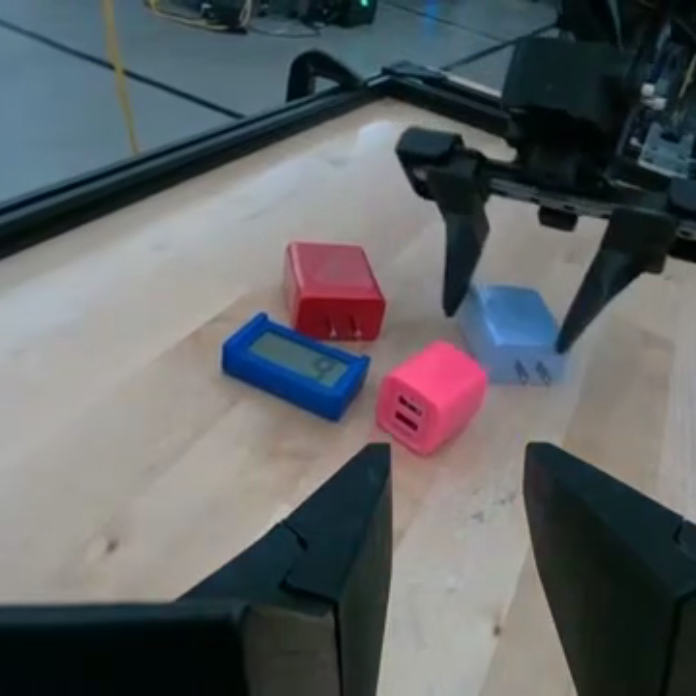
Operator: If the aim is to nudge the red block at x=335, y=298 so it ends up further from the light blue plug block at x=511, y=329, should the gripper contact the red block at x=335, y=298 on its right or left side from the camera's perspective? Return JSON.
Robot: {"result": "right"}
Operator: Working left-to-right across the frame, which of the red block at x=335, y=298 and the light blue plug block at x=511, y=329 gets handled last, the light blue plug block at x=511, y=329 or the red block at x=335, y=298? Return JSON.
Robot: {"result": "the light blue plug block"}
